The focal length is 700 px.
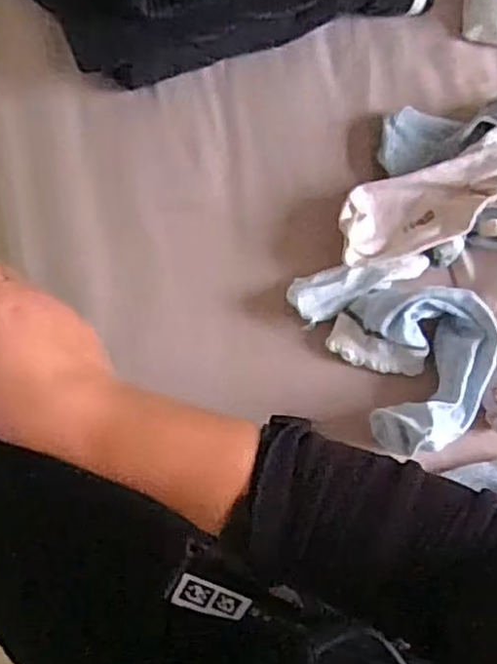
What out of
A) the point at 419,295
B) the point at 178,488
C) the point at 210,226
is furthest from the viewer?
the point at 210,226

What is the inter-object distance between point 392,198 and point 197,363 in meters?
0.194

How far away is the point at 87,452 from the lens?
339 mm

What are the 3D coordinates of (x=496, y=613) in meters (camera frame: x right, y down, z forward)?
(0.118, 0.134, 0.305)

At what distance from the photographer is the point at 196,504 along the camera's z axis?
1.083ft

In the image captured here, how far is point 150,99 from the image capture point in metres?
0.611

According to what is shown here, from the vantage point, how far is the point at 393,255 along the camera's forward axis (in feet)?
1.775

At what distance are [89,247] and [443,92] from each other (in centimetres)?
31.3

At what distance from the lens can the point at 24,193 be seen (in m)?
0.619

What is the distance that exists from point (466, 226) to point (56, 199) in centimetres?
32.6

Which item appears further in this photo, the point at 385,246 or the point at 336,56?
the point at 336,56

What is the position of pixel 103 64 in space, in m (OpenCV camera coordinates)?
(-0.107, -0.199, 0.605)

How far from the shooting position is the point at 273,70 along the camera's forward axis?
603 millimetres

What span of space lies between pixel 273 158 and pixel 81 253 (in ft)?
0.554

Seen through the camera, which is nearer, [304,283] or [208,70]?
[304,283]

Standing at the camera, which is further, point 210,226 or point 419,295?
point 210,226

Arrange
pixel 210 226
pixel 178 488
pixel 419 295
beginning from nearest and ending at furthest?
1. pixel 178 488
2. pixel 419 295
3. pixel 210 226

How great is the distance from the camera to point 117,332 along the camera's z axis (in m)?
0.564

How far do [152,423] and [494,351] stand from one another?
27.5cm

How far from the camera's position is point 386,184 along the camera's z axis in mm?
547

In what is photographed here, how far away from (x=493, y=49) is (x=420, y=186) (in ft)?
0.503

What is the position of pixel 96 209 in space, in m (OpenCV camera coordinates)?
(-0.117, -0.092, 0.602)

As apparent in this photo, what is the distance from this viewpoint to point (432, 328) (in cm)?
53.5
